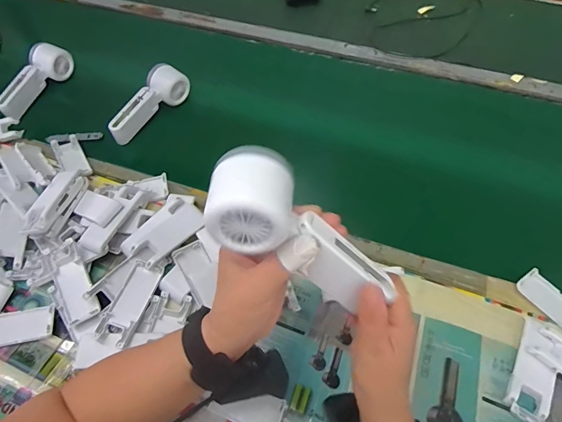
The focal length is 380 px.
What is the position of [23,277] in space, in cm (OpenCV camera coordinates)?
(-32.9, 8.5, 47.2)

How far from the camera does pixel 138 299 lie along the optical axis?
44.9 centimetres

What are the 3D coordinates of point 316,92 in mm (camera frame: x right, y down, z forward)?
(69, -235, 763)

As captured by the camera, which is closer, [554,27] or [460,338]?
[460,338]

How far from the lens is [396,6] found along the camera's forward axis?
2.832 ft

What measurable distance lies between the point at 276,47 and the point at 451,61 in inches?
13.69

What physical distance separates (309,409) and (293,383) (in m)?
0.030

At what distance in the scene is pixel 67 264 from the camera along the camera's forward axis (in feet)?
1.533

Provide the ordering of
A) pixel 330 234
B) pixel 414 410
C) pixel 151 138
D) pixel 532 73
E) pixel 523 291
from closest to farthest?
pixel 330 234 < pixel 414 410 < pixel 523 291 < pixel 151 138 < pixel 532 73

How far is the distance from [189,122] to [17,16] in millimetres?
535

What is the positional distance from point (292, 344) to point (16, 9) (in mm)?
980

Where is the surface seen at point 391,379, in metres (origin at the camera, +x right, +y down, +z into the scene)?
(0.085, 0.129, 0.299)

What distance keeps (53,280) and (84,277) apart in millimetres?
39

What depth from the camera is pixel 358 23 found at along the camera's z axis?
2.808 ft

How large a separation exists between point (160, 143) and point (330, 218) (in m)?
0.462

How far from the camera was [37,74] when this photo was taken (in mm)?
679

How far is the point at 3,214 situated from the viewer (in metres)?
0.503

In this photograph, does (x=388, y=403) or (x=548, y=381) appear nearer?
(x=388, y=403)

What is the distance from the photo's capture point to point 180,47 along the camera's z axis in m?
0.811

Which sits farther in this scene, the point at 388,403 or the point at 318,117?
the point at 318,117

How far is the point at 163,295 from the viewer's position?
45.9 centimetres

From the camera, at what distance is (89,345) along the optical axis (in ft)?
1.378

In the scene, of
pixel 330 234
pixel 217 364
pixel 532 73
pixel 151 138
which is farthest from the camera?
pixel 532 73
